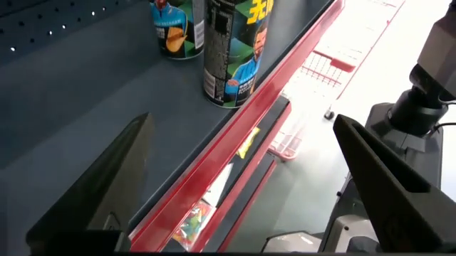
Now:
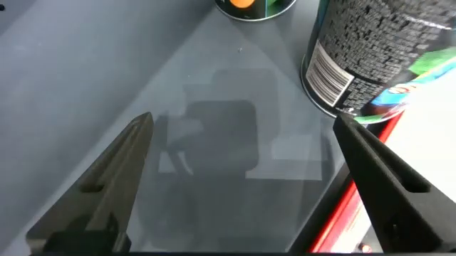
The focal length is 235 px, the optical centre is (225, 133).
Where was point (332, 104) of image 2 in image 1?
[213, 97]
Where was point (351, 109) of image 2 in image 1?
[220, 98]
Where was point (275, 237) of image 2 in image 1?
[182, 149]
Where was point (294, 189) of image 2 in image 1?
[194, 131]
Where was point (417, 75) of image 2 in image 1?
[231, 75]
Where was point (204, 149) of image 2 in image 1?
[150, 114]
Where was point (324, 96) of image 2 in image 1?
[210, 93]
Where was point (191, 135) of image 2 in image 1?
[143, 108]
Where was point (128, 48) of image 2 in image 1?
[110, 69]
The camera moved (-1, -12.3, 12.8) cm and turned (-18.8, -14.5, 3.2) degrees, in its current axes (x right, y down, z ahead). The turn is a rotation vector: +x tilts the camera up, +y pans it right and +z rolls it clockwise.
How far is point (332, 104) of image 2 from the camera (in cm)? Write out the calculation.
In image 1: (213, 97)
Lens distortion: small
With the camera's turn undone = (213, 97) rotated by (18.8, 14.5, -3.2) degrees = (271, 8)
Parallax in y = 8 - 104 = -96 px
Pixels from centre = 8 - 133 = -125 px
Depth = (focal length * move down - pixels from centre * move ahead) / parallax = (235 * (-12.3) - (-125) * 12.8) / (-96) = (-2890.5 - (-1600)) / (-96) = -1290.5 / (-96) = 13.4 cm
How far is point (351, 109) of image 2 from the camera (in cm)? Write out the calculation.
In image 1: (220, 98)
Lens distortion: small
With the camera's turn undone = (220, 98) rotated by (18.8, 14.5, -3.2) degrees = (279, 8)
Parallax in y = 8 - 109 = -101 px
Pixels from centre = 8 - 133 = -125 px
Depth = (focal length * move down - pixels from centre * move ahead) / parallax = (235 * (-12.3) - (-125) * 12.8) / (-101) = (-2890.5 - (-1600)) / (-101) = -1290.5 / (-101) = 12.8 cm
